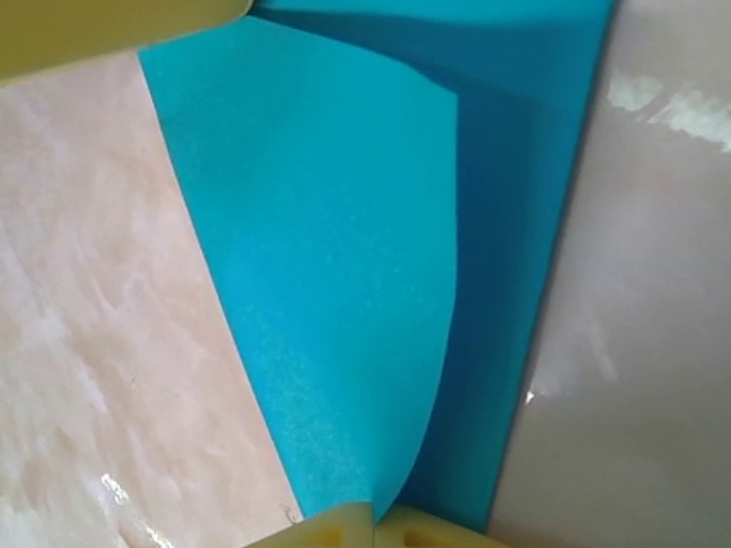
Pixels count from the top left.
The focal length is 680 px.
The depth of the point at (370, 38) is 8 centimeters.
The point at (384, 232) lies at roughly 9 centimeters from the camera.
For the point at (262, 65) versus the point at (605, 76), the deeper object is the point at (262, 65).
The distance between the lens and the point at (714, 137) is 6 centimeters.
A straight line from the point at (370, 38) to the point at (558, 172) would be 3 centimeters long.
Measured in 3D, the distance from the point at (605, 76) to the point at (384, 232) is 3 centimeters.
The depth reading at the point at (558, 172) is 7 centimeters.
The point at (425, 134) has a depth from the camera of 8 centimeters.
